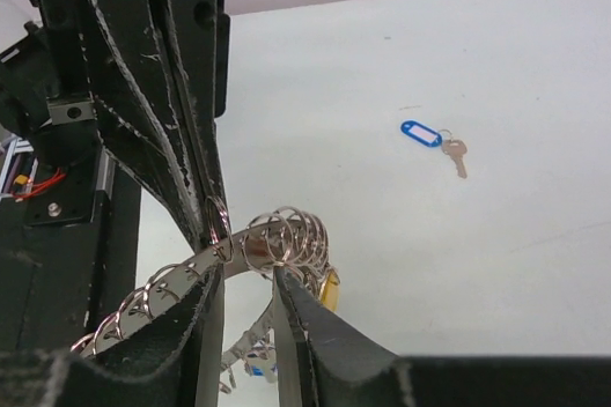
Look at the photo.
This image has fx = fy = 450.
Is the blue tag at pixel [427, 137] offset to the right relative to the end effector?
=> Yes.
Hey, can you tell me whether the small key at pixel [453, 148] is to the left of the gripper?
=> No.
